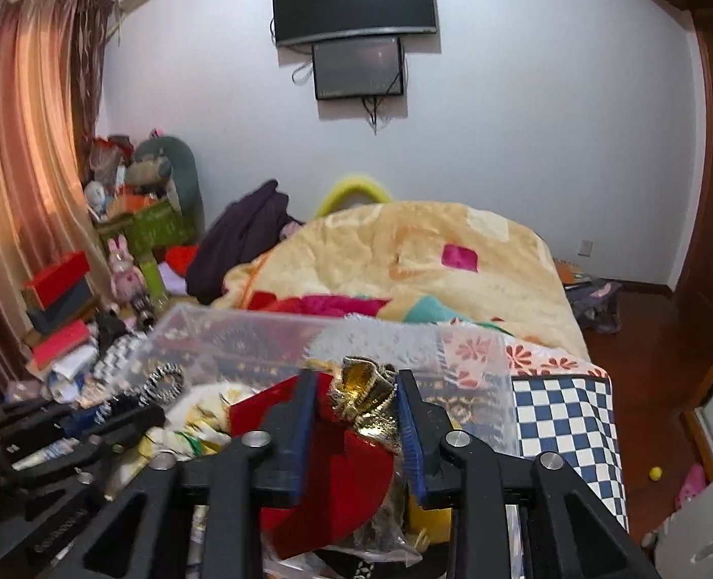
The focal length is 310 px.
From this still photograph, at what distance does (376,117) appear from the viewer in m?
1.304

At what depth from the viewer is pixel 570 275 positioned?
4.005 feet

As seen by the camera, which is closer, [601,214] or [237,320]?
[237,320]

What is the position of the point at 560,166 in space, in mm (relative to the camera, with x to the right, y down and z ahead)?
(1008, -619, 1234)

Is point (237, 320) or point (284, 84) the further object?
point (284, 84)

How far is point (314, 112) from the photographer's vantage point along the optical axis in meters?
1.331

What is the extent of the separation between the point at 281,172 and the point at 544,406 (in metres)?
1.575

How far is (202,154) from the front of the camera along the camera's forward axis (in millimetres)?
1506

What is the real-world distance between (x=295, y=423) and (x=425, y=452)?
0.124 ft

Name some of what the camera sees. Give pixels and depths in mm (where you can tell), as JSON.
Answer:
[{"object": "red drawstring pouch", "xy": [331, 475], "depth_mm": 102}, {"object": "TV", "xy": [354, 4]}]

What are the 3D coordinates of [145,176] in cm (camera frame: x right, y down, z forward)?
(-116.8, -64.7, 138.1)

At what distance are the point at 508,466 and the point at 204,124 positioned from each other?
1.869 meters

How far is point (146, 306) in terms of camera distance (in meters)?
0.869

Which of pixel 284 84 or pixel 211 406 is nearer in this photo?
pixel 211 406

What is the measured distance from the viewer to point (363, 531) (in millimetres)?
101

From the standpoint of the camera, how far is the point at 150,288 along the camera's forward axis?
91.6 cm

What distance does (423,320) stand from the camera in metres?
0.462

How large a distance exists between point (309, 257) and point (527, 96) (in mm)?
1271
